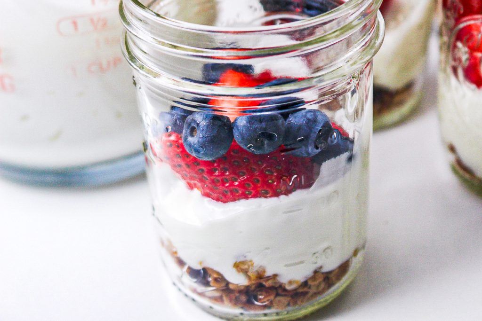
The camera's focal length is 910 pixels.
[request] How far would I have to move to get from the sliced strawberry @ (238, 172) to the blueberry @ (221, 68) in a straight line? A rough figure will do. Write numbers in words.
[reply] three centimetres
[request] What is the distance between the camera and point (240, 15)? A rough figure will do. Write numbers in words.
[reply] thirty-three centimetres
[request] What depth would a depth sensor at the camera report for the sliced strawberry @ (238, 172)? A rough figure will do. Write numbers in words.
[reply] twenty-eight centimetres
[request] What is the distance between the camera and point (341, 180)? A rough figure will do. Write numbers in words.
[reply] twenty-nine centimetres
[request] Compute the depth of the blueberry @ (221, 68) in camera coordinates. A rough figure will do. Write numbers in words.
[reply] twenty-seven centimetres
